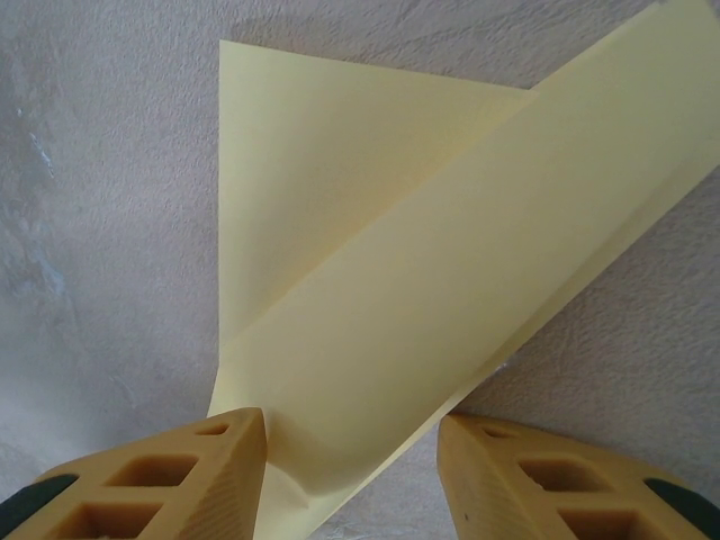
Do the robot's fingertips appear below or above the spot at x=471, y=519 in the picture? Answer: The robot's fingertips appear above the spot at x=471, y=519 in the picture.
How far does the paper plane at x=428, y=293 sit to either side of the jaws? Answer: 0.4 inches to the right.
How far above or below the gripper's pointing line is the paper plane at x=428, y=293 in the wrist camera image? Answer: 1.4 inches up in the tool frame.
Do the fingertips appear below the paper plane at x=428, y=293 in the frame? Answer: Yes.
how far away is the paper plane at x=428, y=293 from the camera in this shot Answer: 2.9 inches from the camera.
